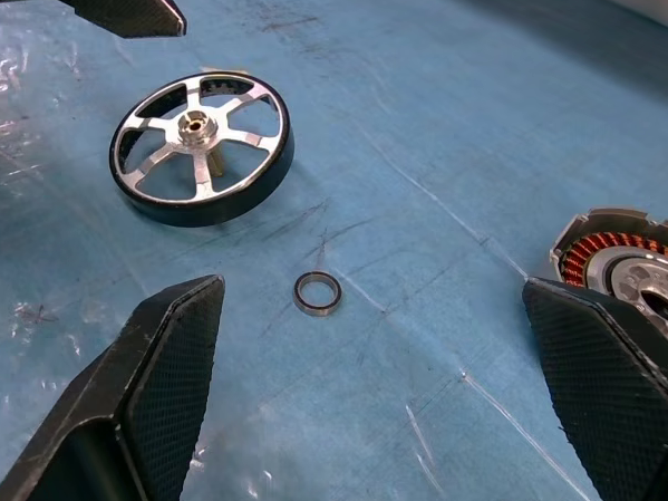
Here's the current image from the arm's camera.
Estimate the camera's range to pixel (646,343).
Close to 69mm.
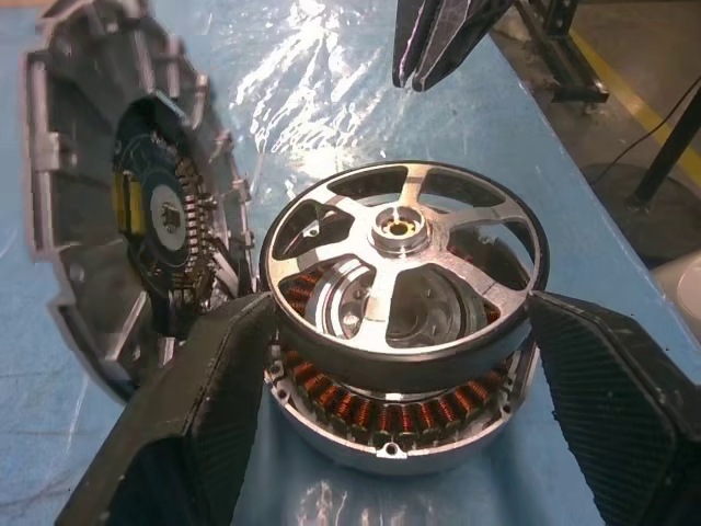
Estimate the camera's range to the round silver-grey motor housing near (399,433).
Close to 115mm.
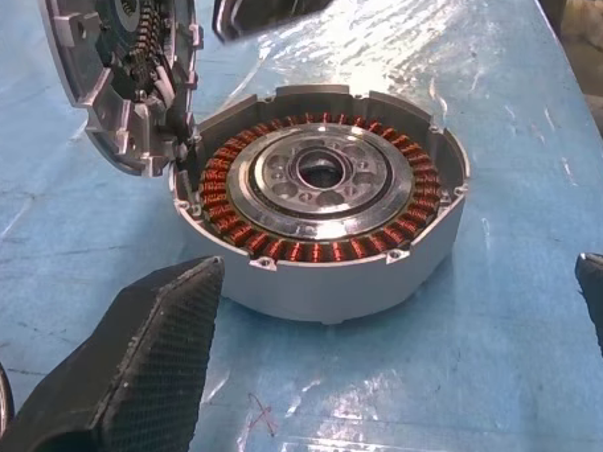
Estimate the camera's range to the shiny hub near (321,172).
Close to 172mm.
